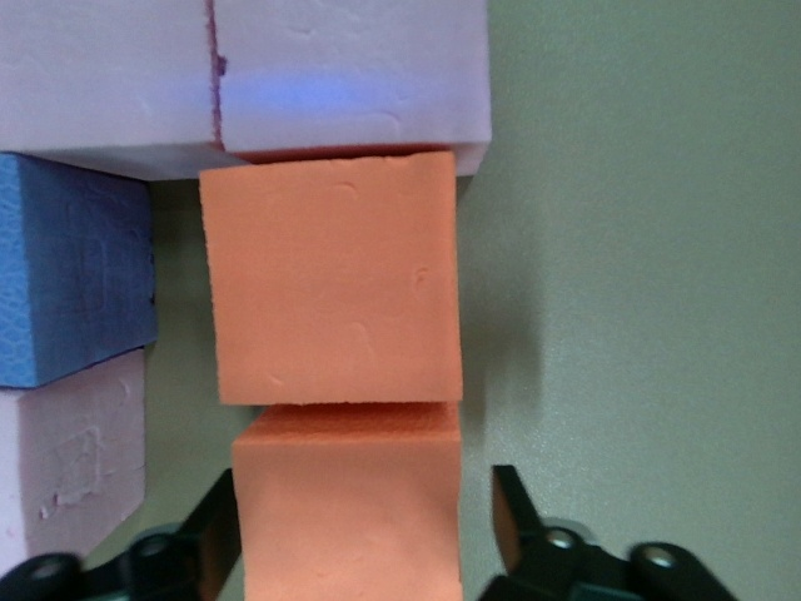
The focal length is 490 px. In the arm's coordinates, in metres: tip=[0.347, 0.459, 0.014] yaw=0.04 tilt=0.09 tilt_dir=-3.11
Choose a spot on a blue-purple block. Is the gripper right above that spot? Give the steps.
Blue-purple block: at (70, 269)
Spot straight below the gripper: (371, 478)
Error right in the picture ≈ -0.080 m
Error up in the picture ≈ 0.073 m
Picture right, in the arm's axes = (cos(yaw), sin(yaw)) = (cos(0.04), sin(0.04)) = (0.999, 0.040)
Picture up, in the arm's axes = (-sin(yaw), cos(yaw)) = (-0.040, 0.999)
Move = error right * picture right + error up * picture up = -0.080 * (0.999, 0.040) + 0.073 * (-0.040, 0.999) = (-0.083, 0.070) m
New position = tip + move = (0.347, 0.459) + (-0.083, 0.070) = (0.264, 0.529) m
Distance to move = sqrt((-0.083)^2 + 0.070^2) = 0.109 m
Lined up (within 0.02 m)? 0.109 >= 0.02, so no
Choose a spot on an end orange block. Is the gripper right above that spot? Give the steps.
End orange block: at (347, 501)
Spot straight below the gripper: (371, 478)
Error right in the picture ≈ 0.000 m
Error up in the picture ≈ 0.013 m (measured in the arm's xy plane; from this camera angle, the point appears below the landing spot)
Picture right, in the arm's axes = (cos(yaw), sin(yaw)) = (cos(0.04), sin(0.04)) = (0.999, 0.040)
Picture up, in the arm's axes = (-sin(yaw), cos(yaw)) = (-0.040, 0.999)
Move = error right * picture right + error up * picture up = 0.000 * (0.999, 0.040) + 0.013 * (-0.040, 0.999) = (-0.001, 0.013) m
New position = tip + move = (0.347, 0.459) + (-0.001, 0.013) = (0.346, 0.472) m
Distance to move = sqrt((-0.001)^2 + 0.013^2) = 0.013 m
Lined up (within 0.02 m)? 0.013 < 0.02, so yes
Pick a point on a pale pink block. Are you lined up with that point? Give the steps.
Pale pink block: at (349, 75)
Spot straight below the gripper: (371, 478)
Error right in the picture ≈ 0.004 m
Error up in the picture ≈ 0.117 m
Picture right, in the arm's axes = (cos(yaw), sin(yaw)) = (cos(0.04), sin(0.04)) = (0.999, 0.040)
Picture up, in the arm's axes = (-sin(yaw), cos(yaw)) = (-0.040, 0.999)
Move = error right * picture right + error up * picture up = 0.004 * (0.999, 0.040) + 0.117 * (-0.040, 0.999) = (-0.001, 0.117) m
New position = tip + move = (0.347, 0.459) + (-0.001, 0.117) = (0.346, 0.576) m
Distance to move = sqrt((-0.001)^2 + 0.117^2) = 0.117 m
Lined up (within 0.02 m)? 0.117 >= 0.02, so no
